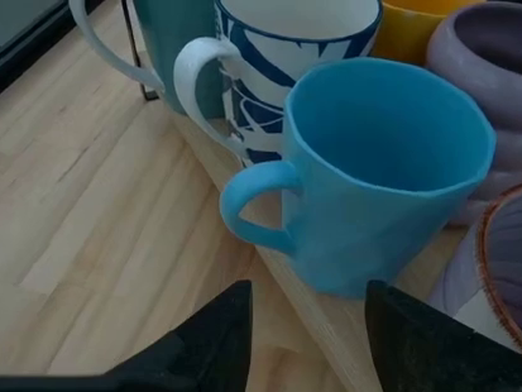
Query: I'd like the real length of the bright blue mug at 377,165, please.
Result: Approximately 11.7 centimetres
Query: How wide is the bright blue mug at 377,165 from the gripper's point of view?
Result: Approximately 7.7 centimetres
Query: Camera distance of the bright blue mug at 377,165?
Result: Approximately 22.4 centimetres
